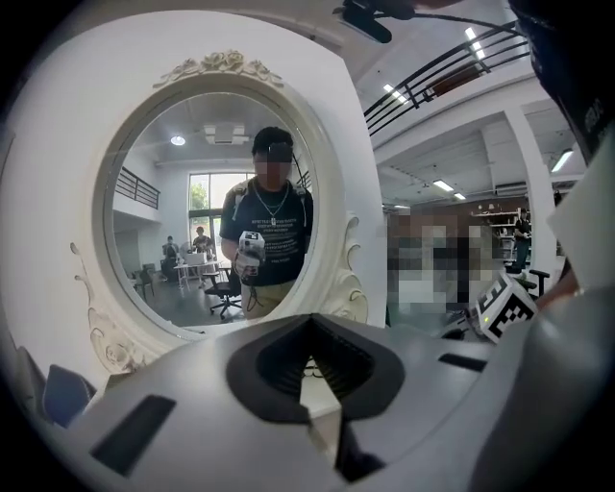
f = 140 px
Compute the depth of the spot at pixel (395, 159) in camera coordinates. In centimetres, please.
It's about 224.3 centimetres away.
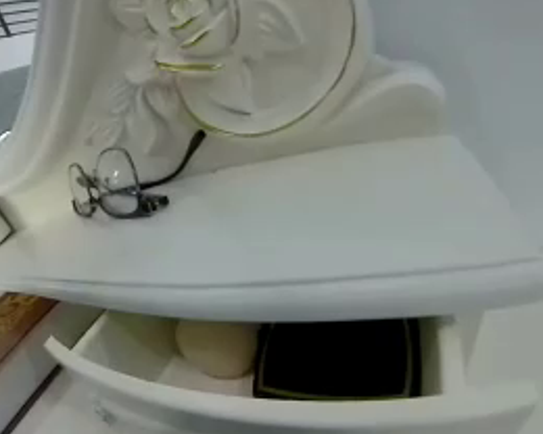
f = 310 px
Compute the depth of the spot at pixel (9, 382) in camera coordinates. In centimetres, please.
It's about 15.9 centimetres away.
